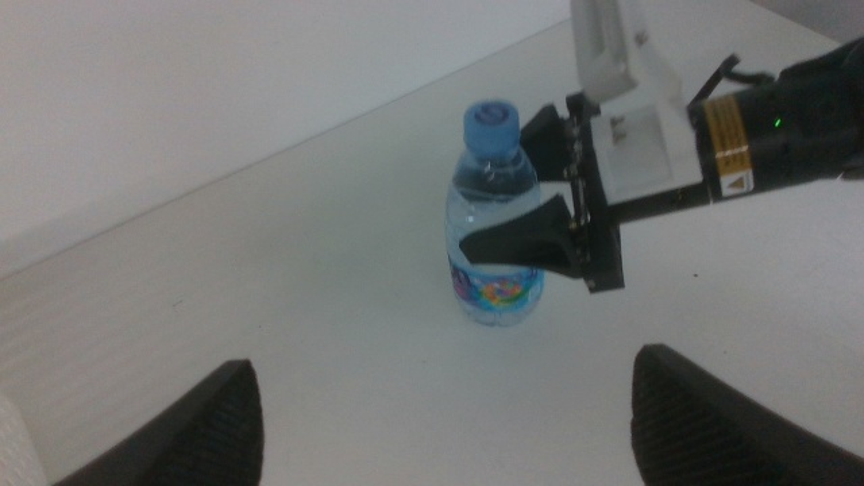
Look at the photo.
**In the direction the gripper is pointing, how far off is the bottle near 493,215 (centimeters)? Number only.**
25.2

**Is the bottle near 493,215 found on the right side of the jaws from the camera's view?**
Yes.

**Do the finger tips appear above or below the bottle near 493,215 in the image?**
Below.

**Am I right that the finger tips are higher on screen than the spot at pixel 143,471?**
Yes.

